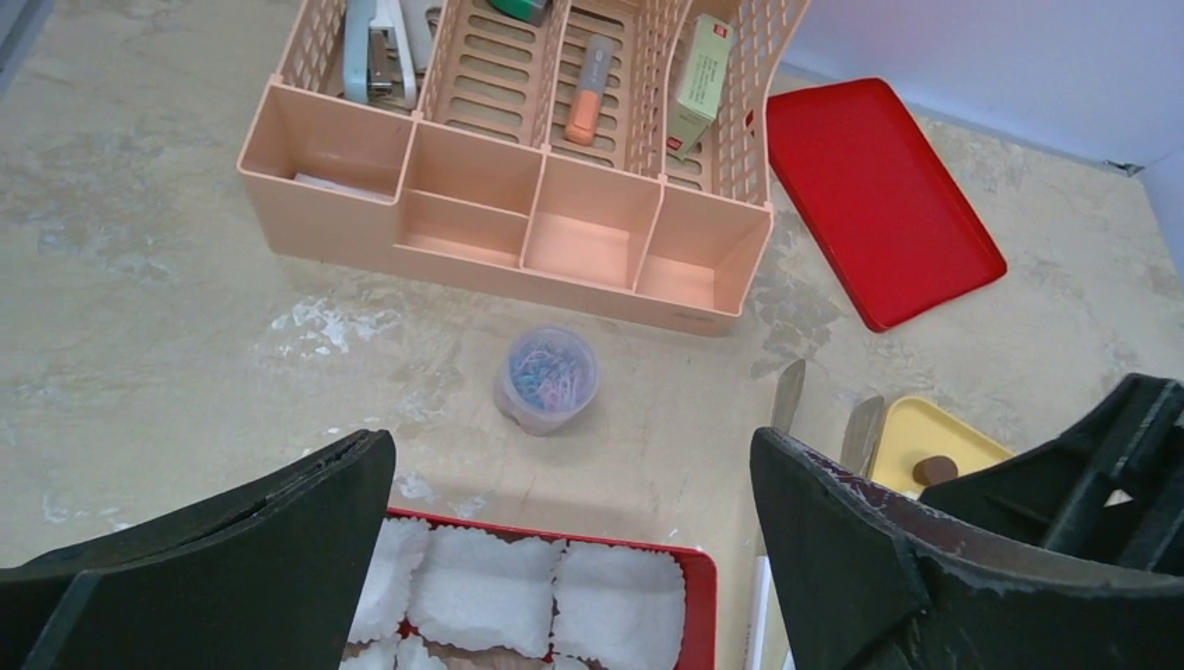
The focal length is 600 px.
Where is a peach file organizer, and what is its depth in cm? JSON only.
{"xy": [615, 231], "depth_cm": 44.5}
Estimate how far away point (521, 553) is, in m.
0.350
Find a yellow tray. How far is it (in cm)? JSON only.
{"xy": [923, 433], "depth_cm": 49.4}
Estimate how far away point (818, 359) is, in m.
0.494
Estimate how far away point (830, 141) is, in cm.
59.4
